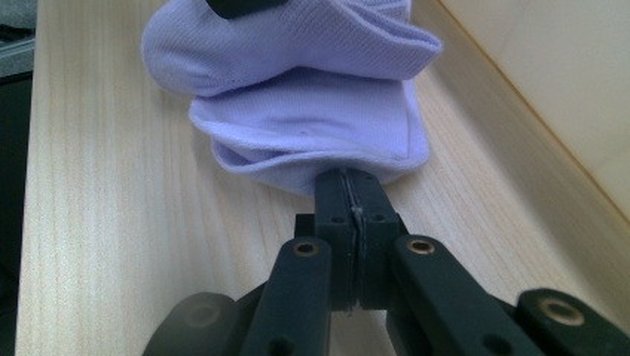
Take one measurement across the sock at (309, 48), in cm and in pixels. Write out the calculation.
True size: about 9.4 cm
Endpoints: (141, 48), (440, 48)
Size in the image = 440 - 141 = 299 px
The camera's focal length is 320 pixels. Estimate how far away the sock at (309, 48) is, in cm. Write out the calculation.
Depth = focal length * true size / size in the image = 320 * 9.4 / 299 = 10.1 cm
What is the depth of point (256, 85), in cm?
10.5
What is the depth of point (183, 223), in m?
0.115
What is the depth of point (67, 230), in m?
0.115
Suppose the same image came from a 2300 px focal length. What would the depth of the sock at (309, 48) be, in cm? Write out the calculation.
Depth = focal length * true size / size in the image = 2300 * 9.4 / 299 = 72.3 cm
